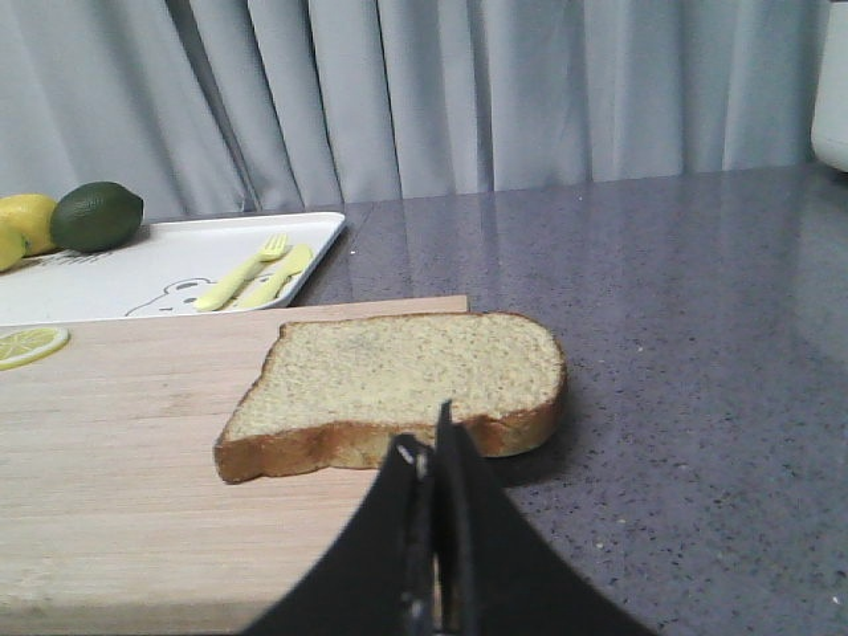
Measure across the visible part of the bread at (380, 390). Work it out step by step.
Real size ~ 14.0 cm
Edge pixels: (238, 405), (566, 372)
Apparent size = sqrt((566 - 238)**2 + (405 - 372)**2) = 330 px
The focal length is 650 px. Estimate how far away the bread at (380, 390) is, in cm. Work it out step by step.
Depth = focal length * real size / apparent size = 650 * 14.0 / 330 = 27.6 cm
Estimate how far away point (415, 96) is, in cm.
72.3
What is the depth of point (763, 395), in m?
0.307
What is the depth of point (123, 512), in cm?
24.8
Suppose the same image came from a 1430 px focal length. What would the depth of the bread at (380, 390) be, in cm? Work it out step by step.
Depth = focal length * real size / apparent size = 1430 * 14.0 / 330 = 60.7 cm
